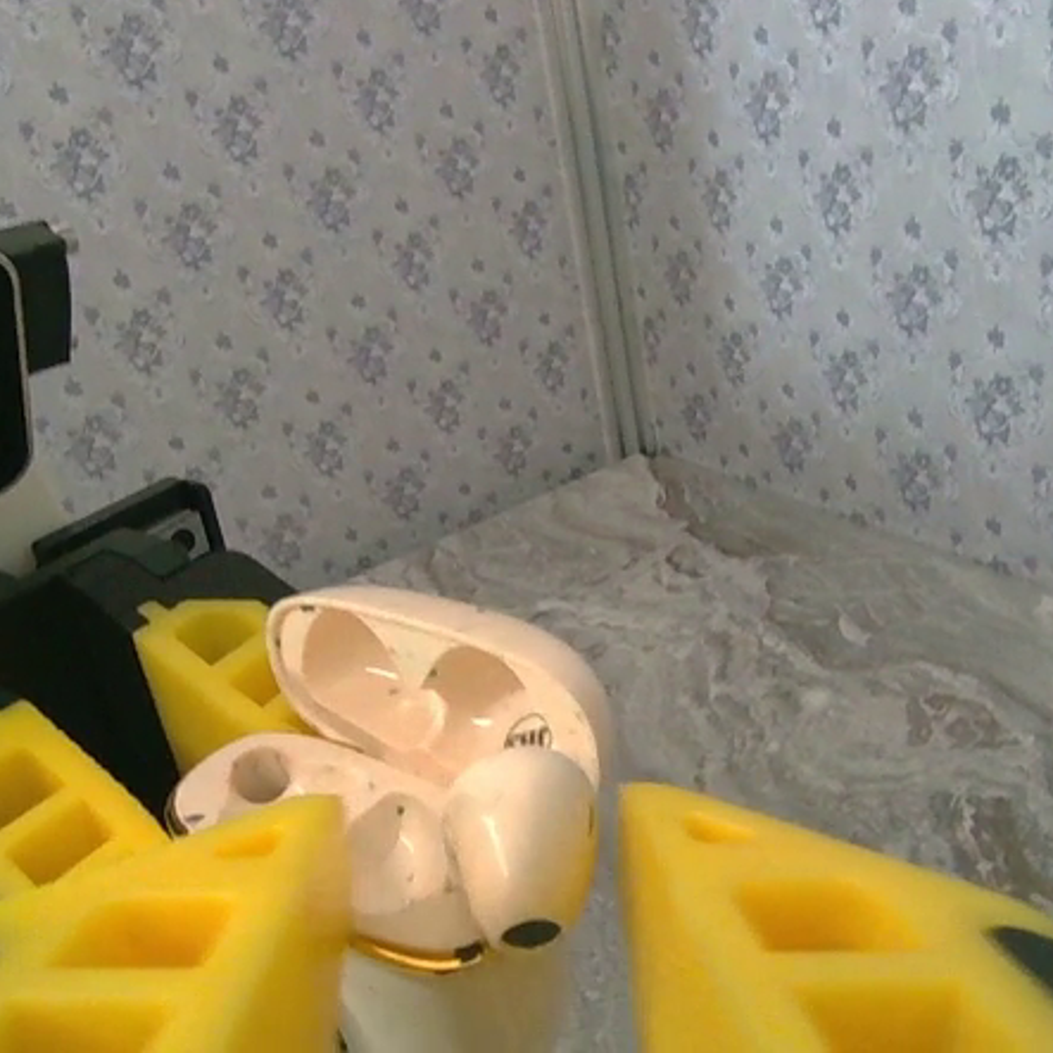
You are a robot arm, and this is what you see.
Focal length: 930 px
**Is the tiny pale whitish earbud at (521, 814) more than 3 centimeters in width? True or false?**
False

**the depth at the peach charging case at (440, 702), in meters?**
0.115 meters

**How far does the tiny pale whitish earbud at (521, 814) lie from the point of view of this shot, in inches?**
3.4 inches

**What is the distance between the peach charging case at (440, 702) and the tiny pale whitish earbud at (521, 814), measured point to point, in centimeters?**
3.0 centimeters

